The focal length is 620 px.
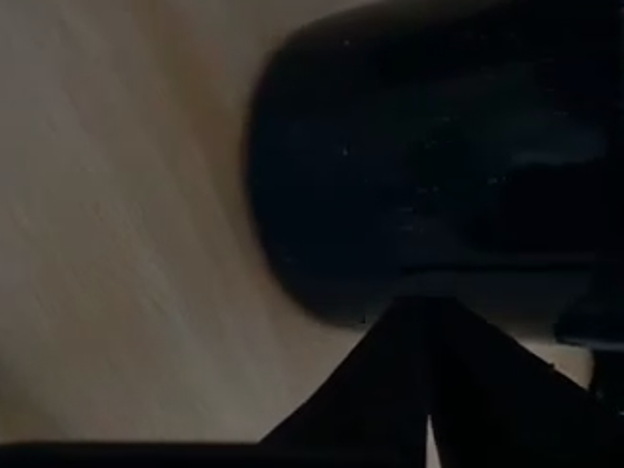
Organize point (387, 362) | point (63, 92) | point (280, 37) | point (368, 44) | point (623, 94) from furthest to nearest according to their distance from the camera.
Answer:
point (280, 37) → point (368, 44) → point (63, 92) → point (623, 94) → point (387, 362)

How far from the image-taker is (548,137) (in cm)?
11.5

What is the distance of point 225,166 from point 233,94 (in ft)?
0.065

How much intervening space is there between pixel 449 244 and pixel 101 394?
0.265ft

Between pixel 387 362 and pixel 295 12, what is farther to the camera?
pixel 295 12

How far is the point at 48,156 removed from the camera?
126 millimetres

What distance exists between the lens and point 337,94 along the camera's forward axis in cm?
14.9

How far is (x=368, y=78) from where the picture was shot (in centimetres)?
14.4

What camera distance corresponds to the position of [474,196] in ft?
0.418

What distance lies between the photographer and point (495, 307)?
13.7 centimetres

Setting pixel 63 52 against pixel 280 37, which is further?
pixel 280 37

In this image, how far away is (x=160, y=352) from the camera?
14.4cm

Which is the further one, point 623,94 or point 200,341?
point 200,341

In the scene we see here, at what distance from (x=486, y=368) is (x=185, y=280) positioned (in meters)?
0.092

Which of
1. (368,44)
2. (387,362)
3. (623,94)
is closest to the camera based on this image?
(387,362)

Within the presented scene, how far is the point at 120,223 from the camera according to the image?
0.138 m

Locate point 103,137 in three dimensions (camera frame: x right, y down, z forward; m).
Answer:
(-0.044, -0.021, 0.136)

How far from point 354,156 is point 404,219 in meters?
0.019

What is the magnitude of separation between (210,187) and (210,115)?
0.018 meters

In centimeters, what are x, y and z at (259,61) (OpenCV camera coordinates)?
(-1.4, -4.7, 17.0)

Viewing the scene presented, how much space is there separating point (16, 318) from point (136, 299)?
0.025m

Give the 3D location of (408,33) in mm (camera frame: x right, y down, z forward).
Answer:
(23, -47, 143)

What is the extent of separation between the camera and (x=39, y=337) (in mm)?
125
